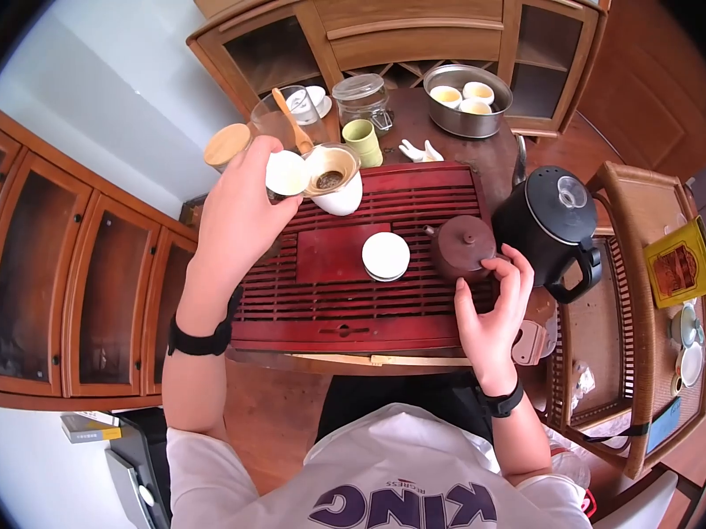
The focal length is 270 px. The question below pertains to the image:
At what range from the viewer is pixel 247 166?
0.680 ft

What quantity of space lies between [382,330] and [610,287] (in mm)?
1003

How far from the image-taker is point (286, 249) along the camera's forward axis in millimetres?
411

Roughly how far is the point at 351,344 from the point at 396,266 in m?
0.124

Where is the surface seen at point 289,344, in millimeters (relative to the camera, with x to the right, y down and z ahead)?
(-92, 115, 373)

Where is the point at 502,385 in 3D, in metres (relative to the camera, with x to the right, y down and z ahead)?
(0.173, 0.136, 0.254)

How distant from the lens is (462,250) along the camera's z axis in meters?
0.285

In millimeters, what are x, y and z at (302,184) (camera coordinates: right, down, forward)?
(-51, -83, 268)

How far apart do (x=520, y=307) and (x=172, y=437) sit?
407 millimetres

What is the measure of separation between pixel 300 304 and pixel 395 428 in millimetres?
233

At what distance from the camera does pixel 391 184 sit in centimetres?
39.9

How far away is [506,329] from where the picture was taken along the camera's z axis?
246 mm

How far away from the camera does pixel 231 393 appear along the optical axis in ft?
3.514

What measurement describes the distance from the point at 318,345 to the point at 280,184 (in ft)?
0.727

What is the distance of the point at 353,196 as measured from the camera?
1.221ft

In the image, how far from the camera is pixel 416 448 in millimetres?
302

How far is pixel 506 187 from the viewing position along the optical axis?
1.293ft
